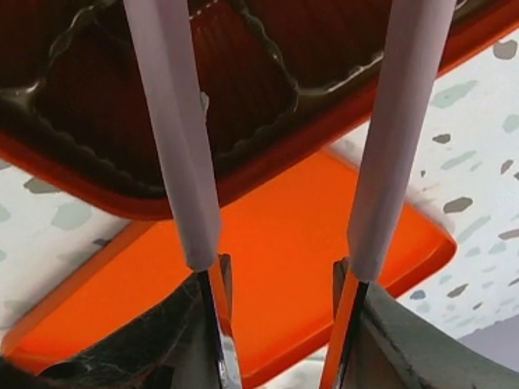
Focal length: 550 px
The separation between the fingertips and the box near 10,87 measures 3.1 in.
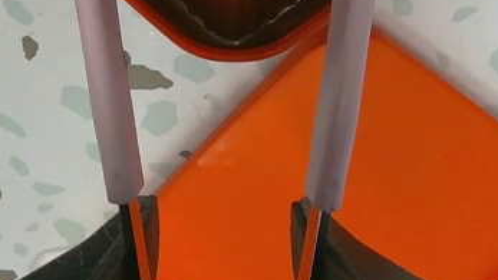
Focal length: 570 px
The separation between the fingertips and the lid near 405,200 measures 5.4 in.
